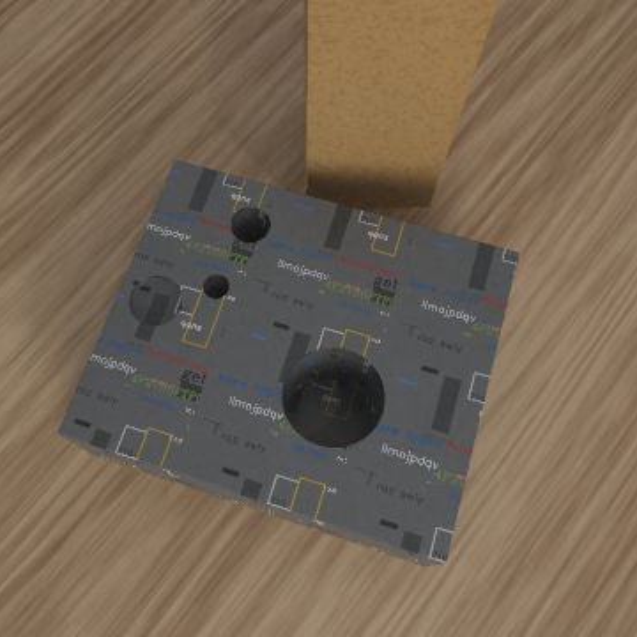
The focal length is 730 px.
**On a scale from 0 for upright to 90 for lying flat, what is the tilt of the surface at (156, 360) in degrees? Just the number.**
90

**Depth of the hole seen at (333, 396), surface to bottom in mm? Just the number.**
51

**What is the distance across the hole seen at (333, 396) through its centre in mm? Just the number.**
42

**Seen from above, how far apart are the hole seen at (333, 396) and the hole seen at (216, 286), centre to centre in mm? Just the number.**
70

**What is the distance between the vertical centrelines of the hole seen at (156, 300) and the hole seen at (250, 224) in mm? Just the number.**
54

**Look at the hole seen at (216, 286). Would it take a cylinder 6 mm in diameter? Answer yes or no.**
yes

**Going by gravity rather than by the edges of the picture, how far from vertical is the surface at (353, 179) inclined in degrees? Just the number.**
0

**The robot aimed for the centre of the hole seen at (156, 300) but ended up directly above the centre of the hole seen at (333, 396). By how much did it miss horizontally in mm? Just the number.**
87

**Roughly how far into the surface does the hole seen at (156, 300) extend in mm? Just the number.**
4

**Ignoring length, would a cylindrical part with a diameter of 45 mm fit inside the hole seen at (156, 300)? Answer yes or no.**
no

